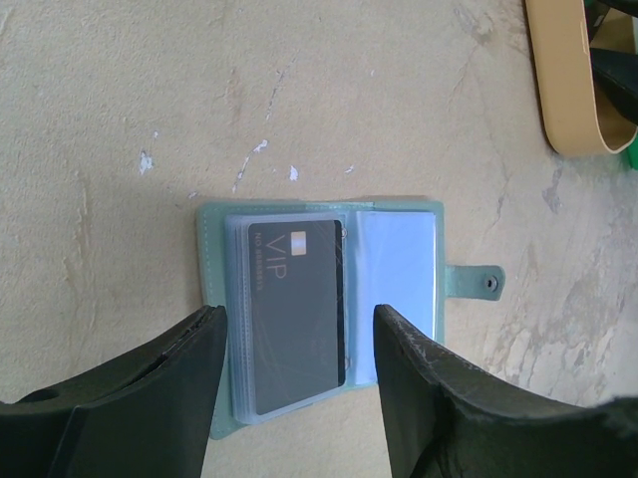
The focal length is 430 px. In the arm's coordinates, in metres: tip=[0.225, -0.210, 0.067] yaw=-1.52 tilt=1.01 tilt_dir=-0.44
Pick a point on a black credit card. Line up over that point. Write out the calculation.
Black credit card: at (295, 319)
Going straight down, the gripper lands at: (240, 303)
Offset right in the image ≈ 0.029 m
Offset up in the image ≈ -0.009 m
Image right, in the arm's axes = (cos(yaw), sin(yaw)) = (cos(-1.52), sin(-1.52)) = (0.051, -0.999)
Image up, in the arm's axes = (-sin(yaw), cos(yaw)) = (0.999, 0.051)
Move = offset right × image right + offset up × image up = 0.029 × (0.051, -0.999) + (-0.009) × (0.999, 0.051) = (-0.008, -0.029) m
New position = tip + move = (0.225, -0.210) + (-0.008, -0.029) = (0.217, -0.239) m
Distance to move = √((-0.008)² + (-0.029)²) = 0.030 m
Already lined up (within 0.02 m)? 0.030 ≥ 0.02, so no
